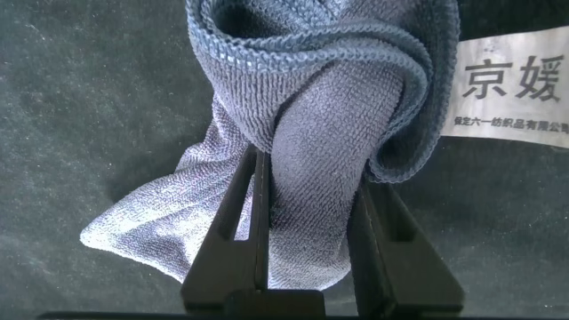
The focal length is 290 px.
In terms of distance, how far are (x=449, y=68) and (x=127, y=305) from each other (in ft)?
0.81

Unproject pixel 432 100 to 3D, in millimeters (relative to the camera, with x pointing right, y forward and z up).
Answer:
(55, 106, 23)

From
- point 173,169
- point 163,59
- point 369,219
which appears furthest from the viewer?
point 173,169

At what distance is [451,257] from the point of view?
15.2 cm

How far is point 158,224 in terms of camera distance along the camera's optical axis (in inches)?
5.85

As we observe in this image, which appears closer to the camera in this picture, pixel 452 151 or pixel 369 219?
pixel 369 219

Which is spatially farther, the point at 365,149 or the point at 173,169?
the point at 173,169

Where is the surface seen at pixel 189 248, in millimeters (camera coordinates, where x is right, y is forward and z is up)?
(-51, 157, -47)

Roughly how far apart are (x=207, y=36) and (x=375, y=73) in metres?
0.05

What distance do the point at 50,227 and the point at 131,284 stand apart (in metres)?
0.06

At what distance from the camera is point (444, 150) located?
0.393 feet

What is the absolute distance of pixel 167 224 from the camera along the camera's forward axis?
14.8cm

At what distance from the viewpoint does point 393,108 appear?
0.10 m

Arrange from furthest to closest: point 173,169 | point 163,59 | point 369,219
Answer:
point 173,169 → point 163,59 → point 369,219

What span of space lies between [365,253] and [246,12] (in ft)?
0.30

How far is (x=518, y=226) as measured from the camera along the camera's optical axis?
5.34 inches

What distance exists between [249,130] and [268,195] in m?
0.03

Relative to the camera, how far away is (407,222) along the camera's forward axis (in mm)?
88

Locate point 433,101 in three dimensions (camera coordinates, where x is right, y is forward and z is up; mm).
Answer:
(56, 105, 23)

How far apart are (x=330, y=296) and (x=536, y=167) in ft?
0.45

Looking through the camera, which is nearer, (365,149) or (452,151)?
(365,149)

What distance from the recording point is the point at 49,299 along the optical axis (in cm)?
20.5

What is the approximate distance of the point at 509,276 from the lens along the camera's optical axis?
0.16 metres
